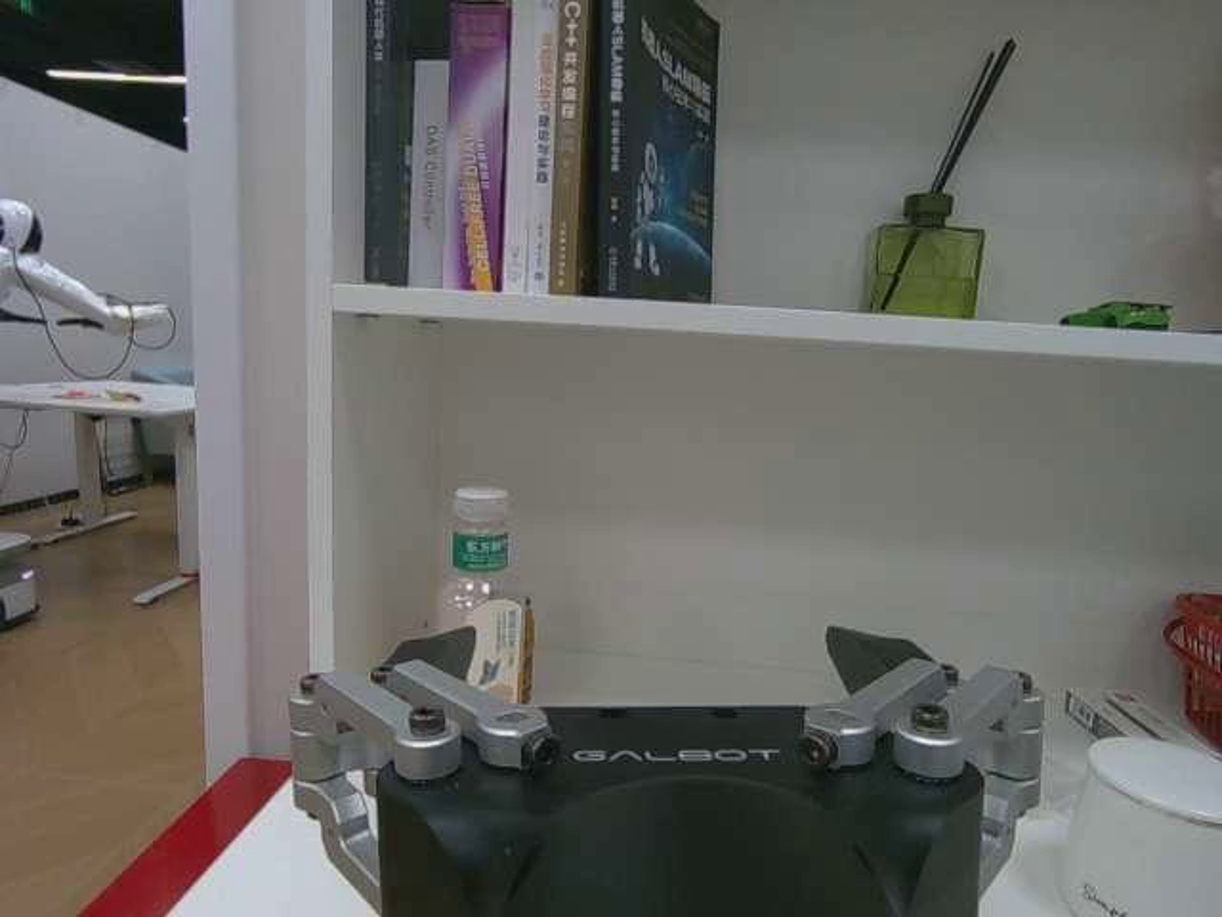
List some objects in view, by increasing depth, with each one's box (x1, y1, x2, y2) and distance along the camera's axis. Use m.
- white ceramic mug: [1060, 739, 1222, 917]; 0.387 m
- book: [527, 0, 559, 294]; 0.498 m
- book: [548, 0, 598, 294]; 0.501 m
- book: [365, 0, 412, 287]; 0.507 m
- book: [443, 2, 510, 292]; 0.508 m
- green toy car: [1062, 302, 1170, 331]; 0.512 m
- book: [502, 0, 538, 292]; 0.513 m
- clear plastic bottle: [435, 487, 510, 632]; 0.523 m
- book: [409, 61, 449, 288]; 0.529 m
- book: [598, 0, 720, 302]; 0.546 m
- green glass bottle: [869, 193, 985, 319]; 0.629 m
- book: [1064, 690, 1218, 757]; 0.635 m
- white table: [0, 380, 199, 606]; 2.762 m

